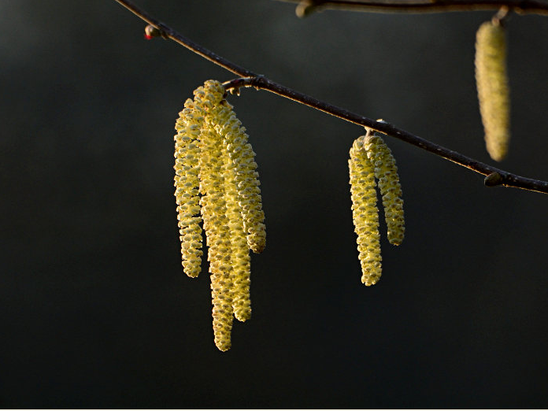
Q1. How wide do my fingers need to spread to hold the pale yellow flower spike near (216, 216)? Use centimetres. Return JSON.
A1. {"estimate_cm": 0.5}

Q2. What's the distance to the twig near (388, 127) from the camera position? Use centimetres. Return JSON.
A2. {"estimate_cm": 24.4}

Q3. how long is the pale yellow flower spike near (216, 216)
Use centimetres. Return JSON.
A3. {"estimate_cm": 6.1}

